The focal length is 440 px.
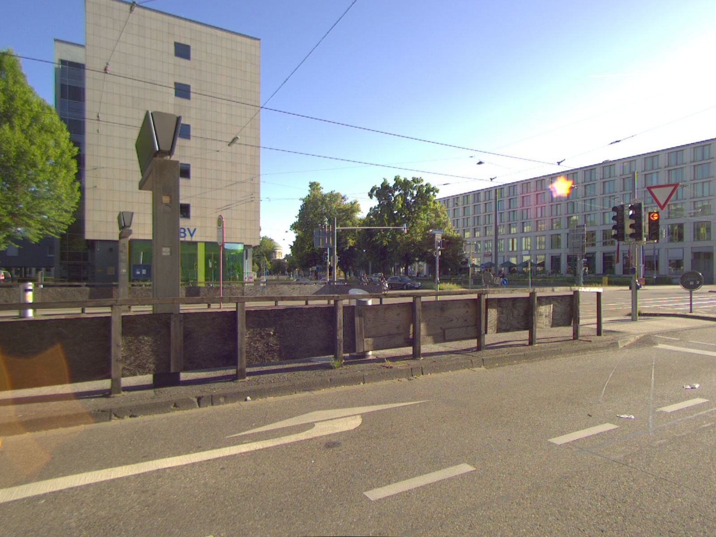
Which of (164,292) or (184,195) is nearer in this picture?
(164,292)

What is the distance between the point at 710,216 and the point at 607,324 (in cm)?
7987

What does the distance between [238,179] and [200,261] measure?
965 cm

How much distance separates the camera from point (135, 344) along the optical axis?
506 cm

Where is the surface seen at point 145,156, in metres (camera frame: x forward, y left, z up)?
(5.60, 2.72, 1.37)

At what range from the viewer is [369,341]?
670 centimetres

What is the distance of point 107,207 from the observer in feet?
114

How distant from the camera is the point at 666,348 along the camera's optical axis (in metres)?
8.95

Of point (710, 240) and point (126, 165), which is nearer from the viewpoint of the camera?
point (126, 165)

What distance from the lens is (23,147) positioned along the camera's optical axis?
77.3ft

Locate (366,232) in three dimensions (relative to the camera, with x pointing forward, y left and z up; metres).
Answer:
(71.75, -1.40, 5.62)

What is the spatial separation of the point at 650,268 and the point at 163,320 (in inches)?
3409

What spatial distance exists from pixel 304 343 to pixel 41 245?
68.1 meters

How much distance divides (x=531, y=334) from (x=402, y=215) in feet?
196

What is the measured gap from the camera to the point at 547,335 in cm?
957

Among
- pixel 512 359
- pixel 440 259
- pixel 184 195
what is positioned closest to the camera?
pixel 512 359

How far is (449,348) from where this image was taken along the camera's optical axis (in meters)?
7.91

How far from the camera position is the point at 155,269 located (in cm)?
520

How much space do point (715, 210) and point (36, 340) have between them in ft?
309

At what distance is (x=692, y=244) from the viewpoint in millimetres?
75240

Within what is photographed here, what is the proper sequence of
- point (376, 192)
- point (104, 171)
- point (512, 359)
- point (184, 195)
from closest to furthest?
point (512, 359) → point (104, 171) → point (184, 195) → point (376, 192)

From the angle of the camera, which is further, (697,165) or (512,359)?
(697,165)

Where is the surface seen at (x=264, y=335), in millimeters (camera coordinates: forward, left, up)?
(5824, 1246, -860)
